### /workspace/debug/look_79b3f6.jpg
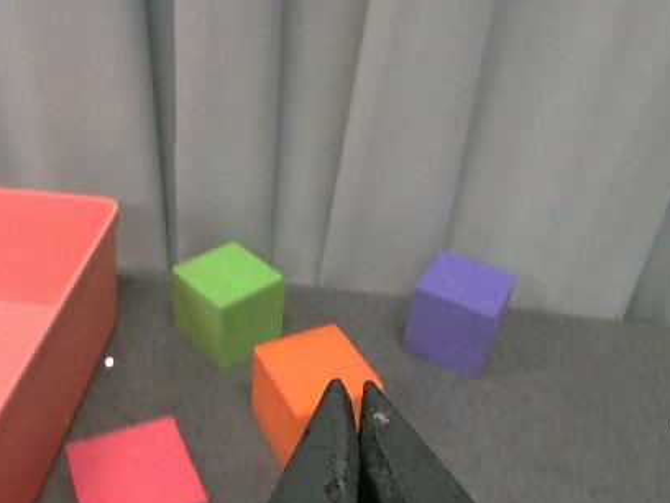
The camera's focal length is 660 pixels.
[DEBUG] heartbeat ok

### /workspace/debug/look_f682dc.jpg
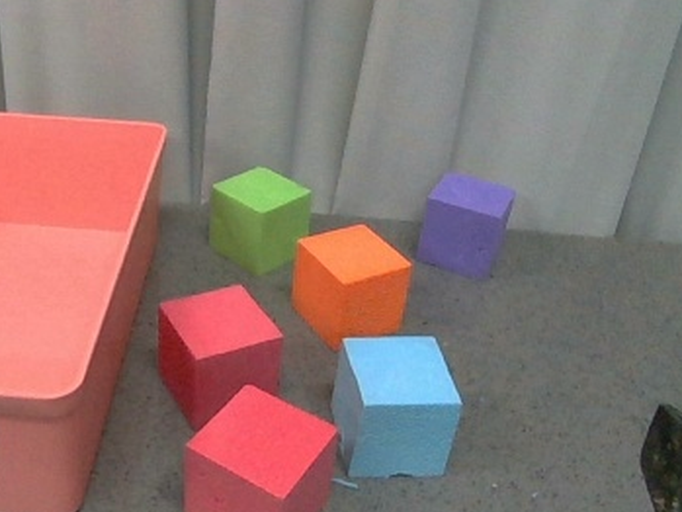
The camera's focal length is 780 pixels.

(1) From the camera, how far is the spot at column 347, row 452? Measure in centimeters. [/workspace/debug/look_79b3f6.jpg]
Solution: 8.0 cm
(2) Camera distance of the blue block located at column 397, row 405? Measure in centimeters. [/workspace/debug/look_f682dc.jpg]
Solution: 43.7 cm
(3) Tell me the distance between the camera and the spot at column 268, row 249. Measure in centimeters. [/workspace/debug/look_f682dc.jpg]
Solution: 63.2 cm
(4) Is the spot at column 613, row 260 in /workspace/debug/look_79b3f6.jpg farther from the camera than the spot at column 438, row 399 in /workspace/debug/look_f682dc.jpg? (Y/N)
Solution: Y
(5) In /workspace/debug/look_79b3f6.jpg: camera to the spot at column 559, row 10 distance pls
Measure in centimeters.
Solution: 45.5 cm
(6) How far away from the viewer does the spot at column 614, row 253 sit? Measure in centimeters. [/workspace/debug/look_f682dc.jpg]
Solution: 74.5 cm
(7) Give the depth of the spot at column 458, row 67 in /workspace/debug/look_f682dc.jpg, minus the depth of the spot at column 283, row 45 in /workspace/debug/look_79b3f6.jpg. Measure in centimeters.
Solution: 18.5 cm
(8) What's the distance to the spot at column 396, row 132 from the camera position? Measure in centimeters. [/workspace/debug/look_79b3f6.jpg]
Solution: 49.3 cm
